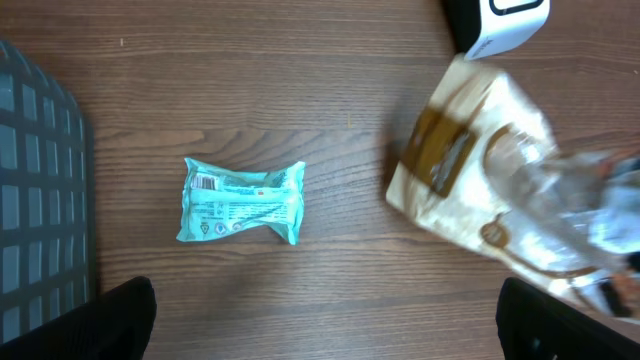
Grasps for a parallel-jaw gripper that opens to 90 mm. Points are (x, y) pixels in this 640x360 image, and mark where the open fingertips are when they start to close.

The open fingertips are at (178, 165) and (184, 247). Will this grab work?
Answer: No

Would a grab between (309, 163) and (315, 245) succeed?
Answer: No

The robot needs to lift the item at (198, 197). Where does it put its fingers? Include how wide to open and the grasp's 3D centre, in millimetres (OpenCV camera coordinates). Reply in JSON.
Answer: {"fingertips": [[240, 244], [244, 163]], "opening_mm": 84, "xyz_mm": [-84, 24, 342]}

